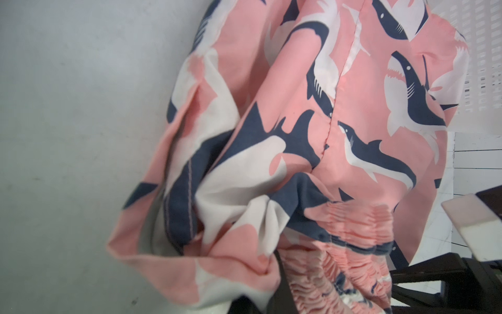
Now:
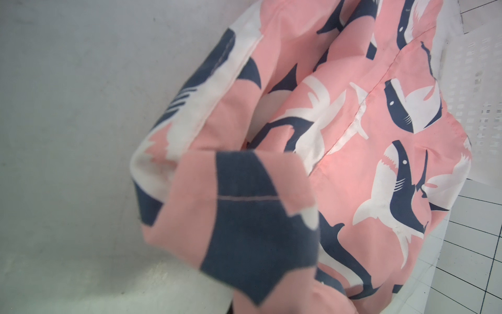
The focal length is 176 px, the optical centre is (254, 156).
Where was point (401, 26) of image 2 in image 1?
out of view
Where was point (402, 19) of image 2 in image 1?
out of view
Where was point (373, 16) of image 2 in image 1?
out of view
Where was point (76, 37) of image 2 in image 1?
out of view
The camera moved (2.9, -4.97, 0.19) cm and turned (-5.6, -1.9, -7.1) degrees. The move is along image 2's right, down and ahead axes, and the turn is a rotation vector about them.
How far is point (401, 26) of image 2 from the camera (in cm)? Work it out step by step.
Match in image 1: out of view, so can't triangulate
Depth by eye ~ 17.9 cm
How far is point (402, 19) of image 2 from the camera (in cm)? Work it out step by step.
Match in image 1: out of view, so can't triangulate
Depth by eye ~ 17.8 cm
